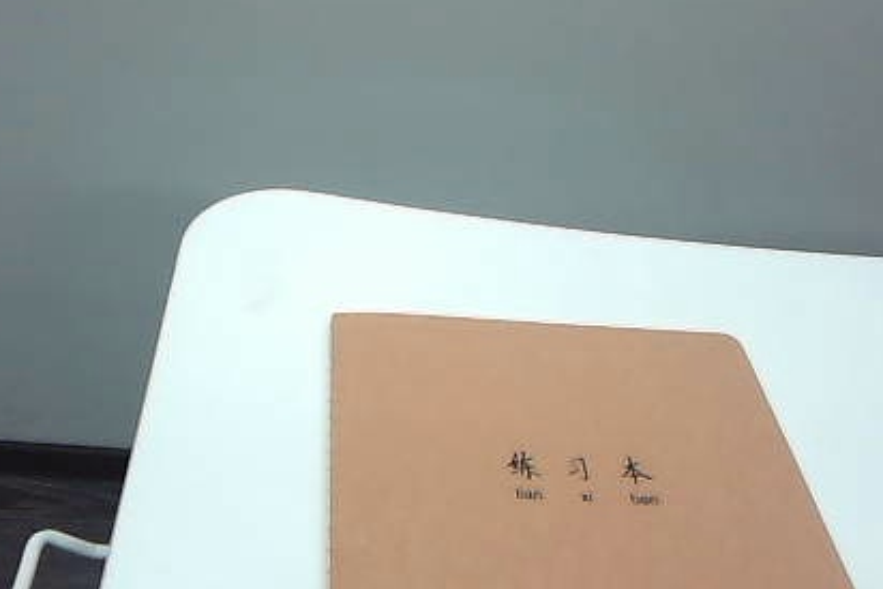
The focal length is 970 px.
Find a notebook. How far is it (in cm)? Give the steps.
Position in the image: (584, 564)
Endpoints: (331, 538), (828, 538)
Size in pixels = 828 − 331 = 497 px
Actual size ≈ 17.9 cm
Distance from the camera = focal length × actual size ÷ size in pixels = 970 × 17.9 ÷ 497 = 34.9 cm
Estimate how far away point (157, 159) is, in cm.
88.0
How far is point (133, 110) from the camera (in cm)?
84.5
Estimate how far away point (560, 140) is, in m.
0.86
